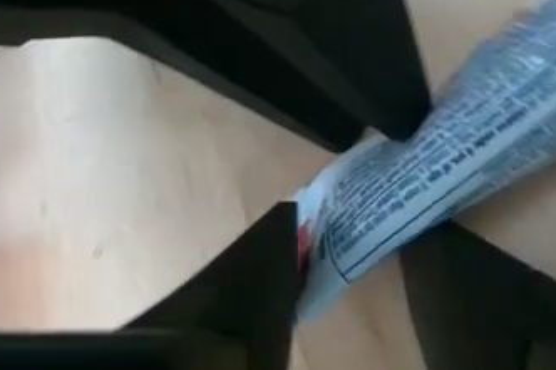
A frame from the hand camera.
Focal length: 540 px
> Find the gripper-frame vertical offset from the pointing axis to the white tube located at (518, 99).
Up by 3.0 cm.
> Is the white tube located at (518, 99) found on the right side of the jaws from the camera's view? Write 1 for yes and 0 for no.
1
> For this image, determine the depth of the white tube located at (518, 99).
9.1 cm.
